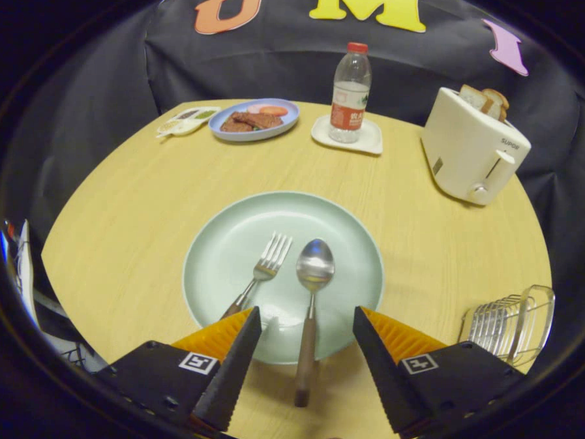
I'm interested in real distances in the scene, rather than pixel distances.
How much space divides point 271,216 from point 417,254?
0.194 metres

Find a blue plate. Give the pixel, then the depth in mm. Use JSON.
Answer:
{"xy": [255, 119], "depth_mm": 394}

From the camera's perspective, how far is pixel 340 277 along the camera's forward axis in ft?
0.697

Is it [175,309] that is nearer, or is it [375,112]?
[175,309]

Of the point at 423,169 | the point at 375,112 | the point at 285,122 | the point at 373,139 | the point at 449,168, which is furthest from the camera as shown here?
the point at 375,112

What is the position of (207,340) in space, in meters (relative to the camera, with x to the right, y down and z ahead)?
(-0.050, 0.077, 0.092)

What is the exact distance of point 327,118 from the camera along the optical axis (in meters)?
0.426

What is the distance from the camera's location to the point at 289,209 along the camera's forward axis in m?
0.262

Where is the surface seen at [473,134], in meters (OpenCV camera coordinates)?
(0.240, -0.135, 0.177)

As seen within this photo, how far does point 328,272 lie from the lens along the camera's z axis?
205 millimetres

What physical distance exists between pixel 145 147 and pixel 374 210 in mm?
567

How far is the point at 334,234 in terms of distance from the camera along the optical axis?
242mm

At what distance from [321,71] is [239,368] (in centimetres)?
74.2

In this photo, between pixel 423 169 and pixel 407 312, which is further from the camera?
pixel 423 169

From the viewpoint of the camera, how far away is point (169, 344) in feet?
0.554

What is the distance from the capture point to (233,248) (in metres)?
0.239

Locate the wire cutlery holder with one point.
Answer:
[511, 327]

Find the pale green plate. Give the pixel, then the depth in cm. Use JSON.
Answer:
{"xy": [226, 261], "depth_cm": 22.9}

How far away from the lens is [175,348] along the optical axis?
0.231ft

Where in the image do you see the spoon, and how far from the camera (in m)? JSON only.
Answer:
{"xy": [313, 285], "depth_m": 0.201}

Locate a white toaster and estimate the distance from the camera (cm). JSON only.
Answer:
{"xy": [471, 151], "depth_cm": 19.6}

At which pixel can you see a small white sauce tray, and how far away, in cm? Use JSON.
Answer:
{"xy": [187, 121], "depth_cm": 44.7}

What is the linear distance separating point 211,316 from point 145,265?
137mm
